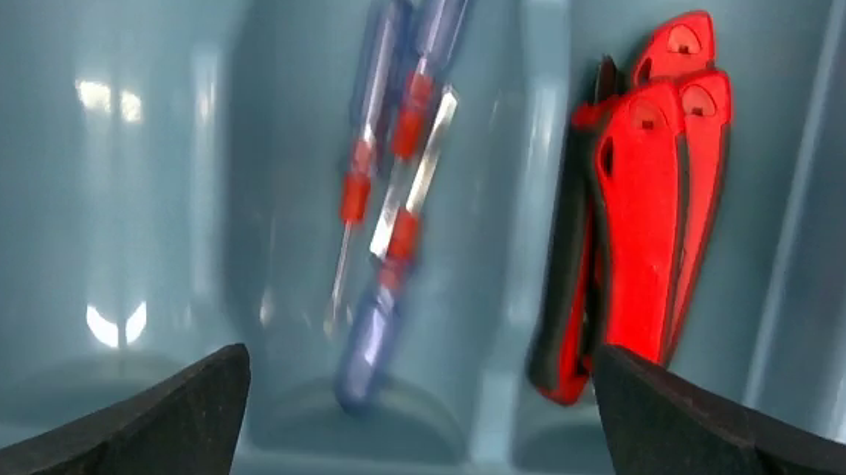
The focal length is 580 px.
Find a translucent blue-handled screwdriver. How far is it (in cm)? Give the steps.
Pixel: (374, 332)
Edge pixels: (350, 410), (447, 88)
Size in the image = √((447 − 350)² + (410 − 88)²) = 336 px
Actual size ≈ 16.5 cm
Distance = focal length × actual size ÷ size in the image = 580 × 16.5 ÷ 336 = 28.5 cm
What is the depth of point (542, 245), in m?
0.222
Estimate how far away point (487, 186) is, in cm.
26.0
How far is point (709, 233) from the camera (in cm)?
25.8
